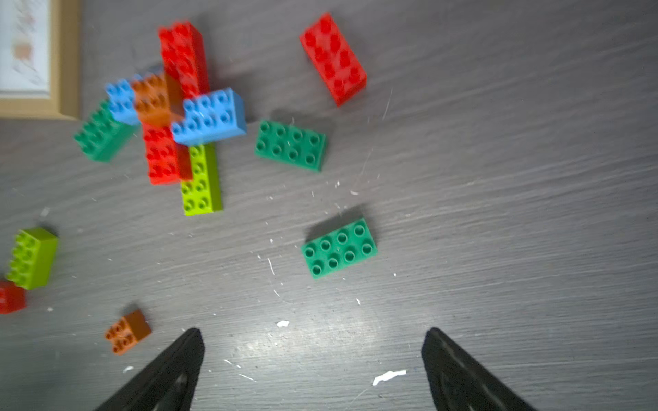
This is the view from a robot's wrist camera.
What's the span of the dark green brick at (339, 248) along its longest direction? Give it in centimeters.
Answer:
6.3 cm
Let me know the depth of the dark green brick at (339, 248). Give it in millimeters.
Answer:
206 mm
